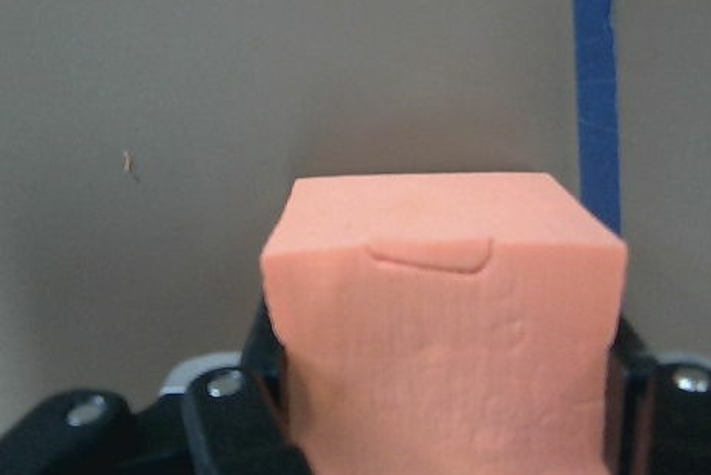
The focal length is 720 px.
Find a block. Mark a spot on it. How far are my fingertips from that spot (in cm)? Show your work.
Where the fingertips would meet: pixel (432, 318), depth ≈ 15.9 cm
Block: pixel (446, 306), depth ≈ 12.2 cm
Ahead = object depth - fingertip depth = 12.2 - 15.9 = -3.7 cm
Right of the fingertips ≈ 0.0 cm
Down from the fingertips ≈ -1.1 cm
Total distance = √(ahead² + right² + down²) = √((-3.7)² + 0.0² + (-1.1)²) = 3.9 cm
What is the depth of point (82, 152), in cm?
17.6
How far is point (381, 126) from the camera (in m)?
0.175
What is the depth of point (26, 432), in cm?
9.9
